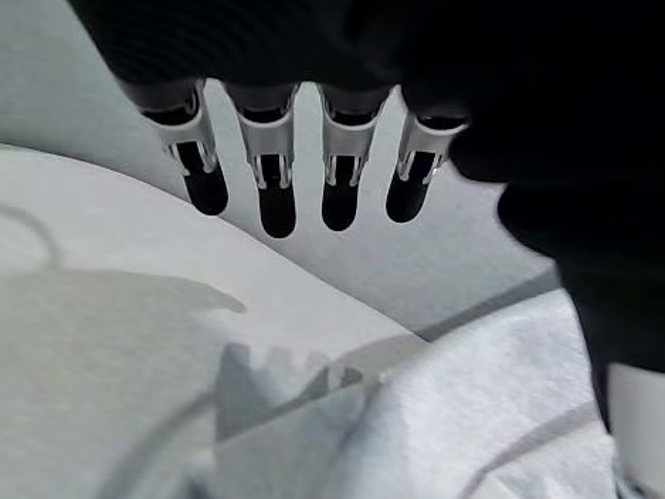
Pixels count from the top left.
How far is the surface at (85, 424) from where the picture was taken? Roughly 14.9 centimetres from the viewpoint.
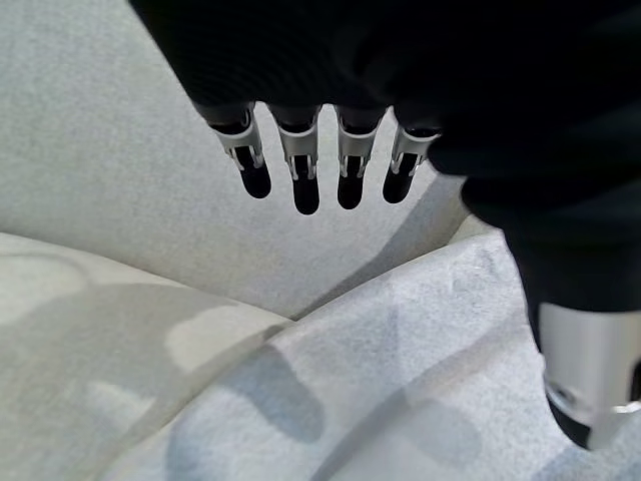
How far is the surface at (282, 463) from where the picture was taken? Roughly 14.9 centimetres from the viewpoint.
